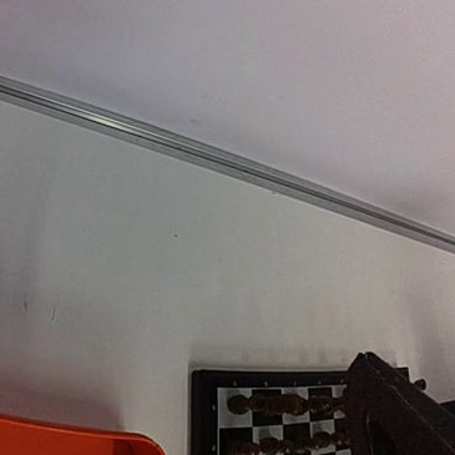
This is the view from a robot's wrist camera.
what depth is the metal strip at [152, 132] at
A rough figure will do. -> 17in.
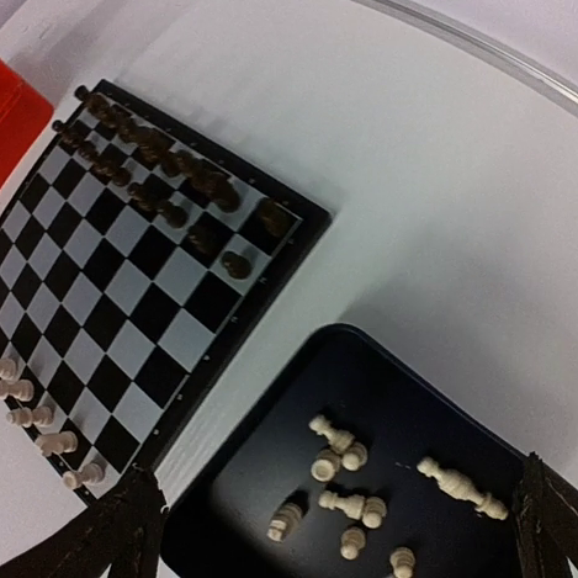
what depth is the dark blue tray at [249, 480] at
A rough figure will do. -> 10in.
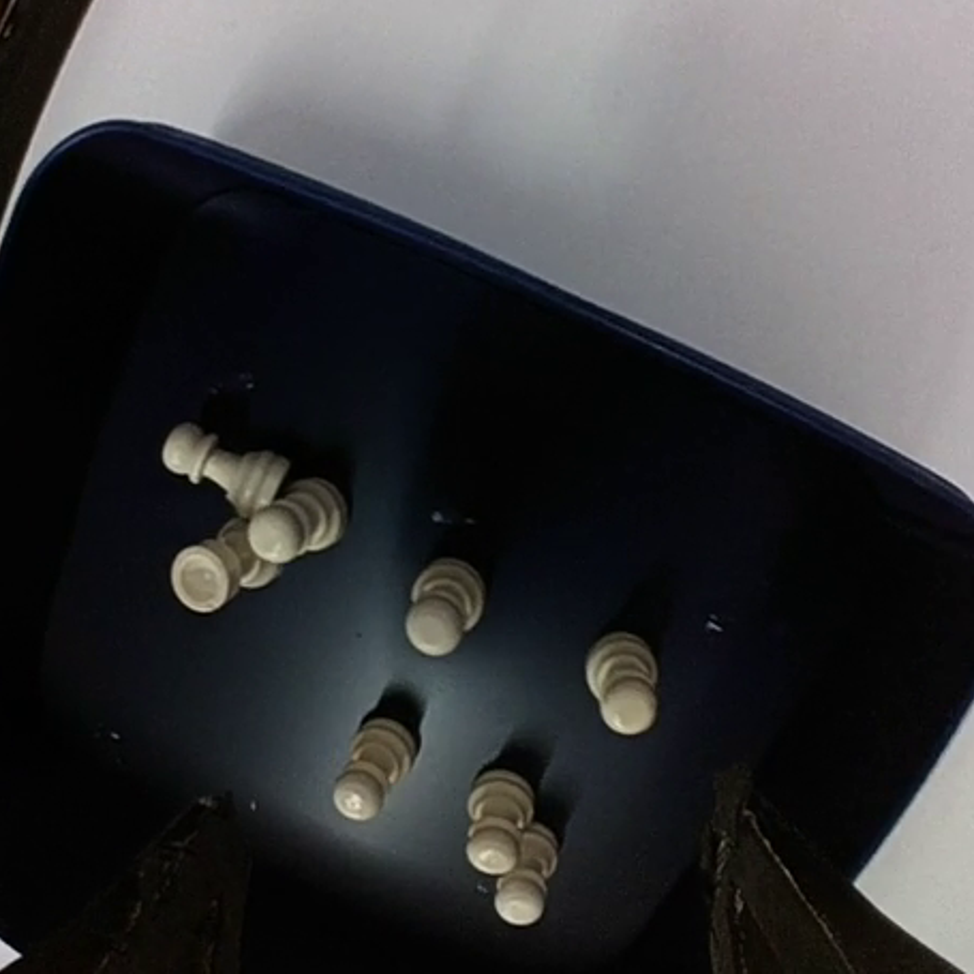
what depth is the dark blue tray at [662, 437] at
A rough figure will do. -> 6in.
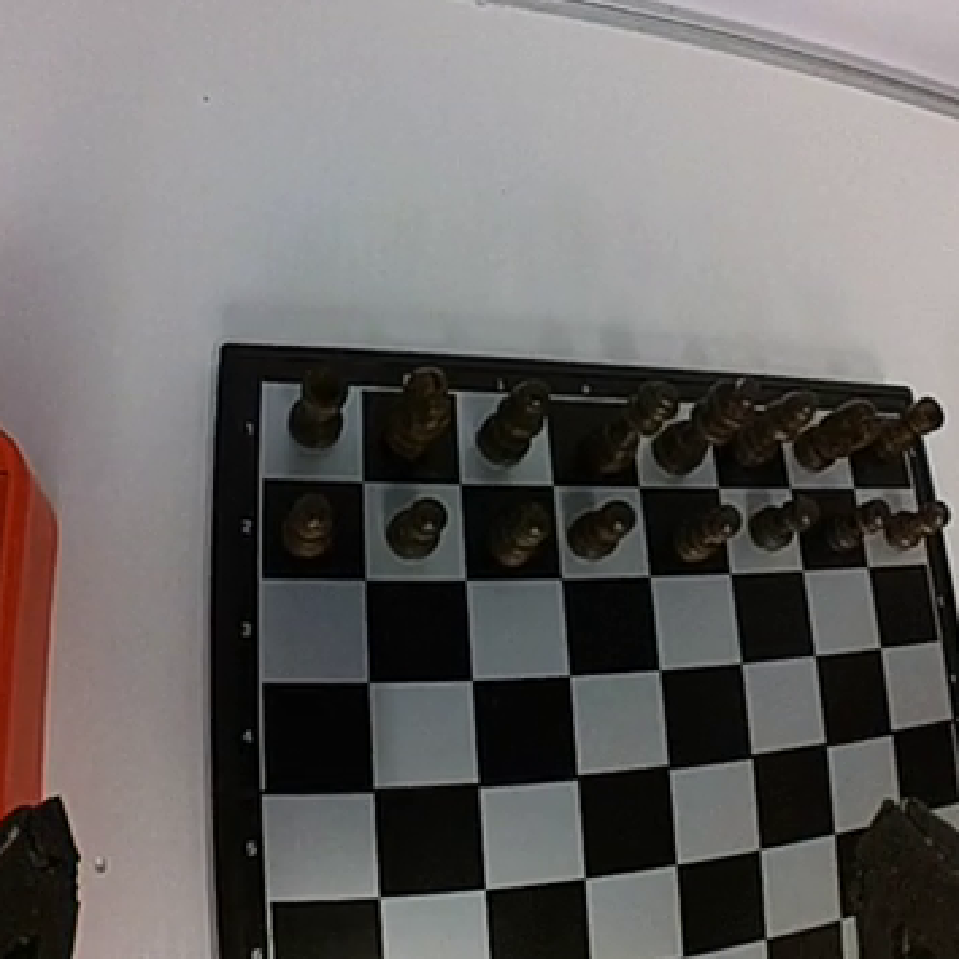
what depth is the board at [549, 744] at
A rough figure will do. -> 11in.
